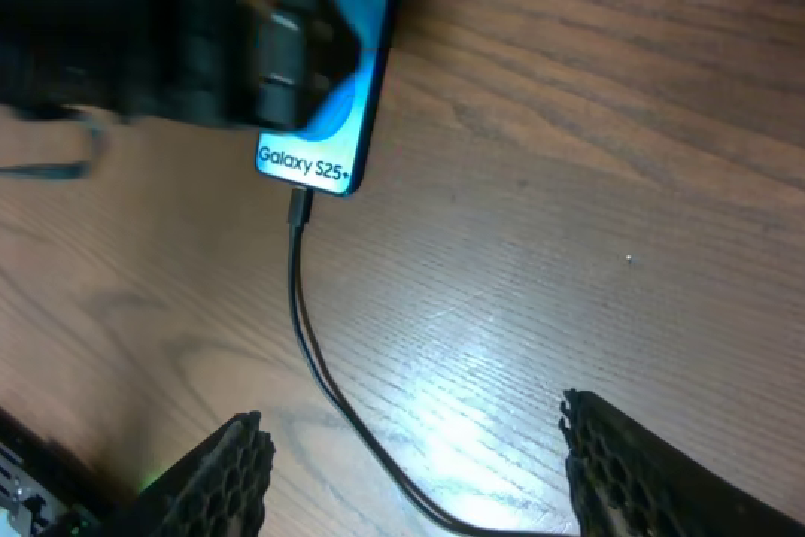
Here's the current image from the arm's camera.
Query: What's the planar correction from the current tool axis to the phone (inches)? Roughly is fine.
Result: Translate 2 inches left and 0 inches up.
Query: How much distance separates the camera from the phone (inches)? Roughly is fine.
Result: 11 inches, roughly.
